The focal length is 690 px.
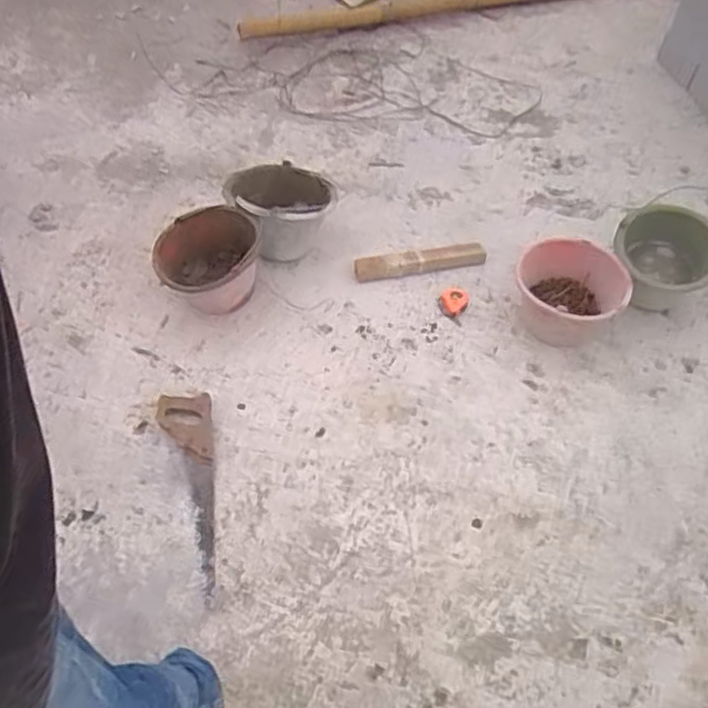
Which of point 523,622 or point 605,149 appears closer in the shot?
point 523,622

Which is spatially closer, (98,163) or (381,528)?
(381,528)

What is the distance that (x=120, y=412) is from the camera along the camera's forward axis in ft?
4.694

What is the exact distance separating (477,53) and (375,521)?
1.513m

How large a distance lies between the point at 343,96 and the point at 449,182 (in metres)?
0.425

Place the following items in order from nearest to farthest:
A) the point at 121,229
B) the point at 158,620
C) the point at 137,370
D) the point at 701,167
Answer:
1. the point at 158,620
2. the point at 137,370
3. the point at 121,229
4. the point at 701,167

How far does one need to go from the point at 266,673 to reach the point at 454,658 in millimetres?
326

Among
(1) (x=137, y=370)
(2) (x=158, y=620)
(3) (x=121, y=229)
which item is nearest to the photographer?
(2) (x=158, y=620)

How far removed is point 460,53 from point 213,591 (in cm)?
172.9

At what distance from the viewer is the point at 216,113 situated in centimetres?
193.6

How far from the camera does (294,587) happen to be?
1258 millimetres

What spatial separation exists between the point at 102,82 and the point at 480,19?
1176 mm

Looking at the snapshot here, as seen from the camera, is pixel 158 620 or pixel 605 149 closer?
pixel 158 620

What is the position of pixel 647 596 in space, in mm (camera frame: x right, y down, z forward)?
(536, 442, 1254)

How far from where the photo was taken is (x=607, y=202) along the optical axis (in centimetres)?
183.9

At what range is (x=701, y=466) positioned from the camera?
140.3cm

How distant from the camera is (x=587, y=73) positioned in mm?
2114

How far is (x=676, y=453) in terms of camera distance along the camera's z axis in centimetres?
141.6

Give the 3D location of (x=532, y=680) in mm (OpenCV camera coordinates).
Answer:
(305, 558, 1175)

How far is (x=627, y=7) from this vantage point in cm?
223.8

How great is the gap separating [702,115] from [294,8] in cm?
124.7

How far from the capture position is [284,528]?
4.344ft

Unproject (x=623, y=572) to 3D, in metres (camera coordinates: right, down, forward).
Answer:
(0.501, 0.407, 1.278)
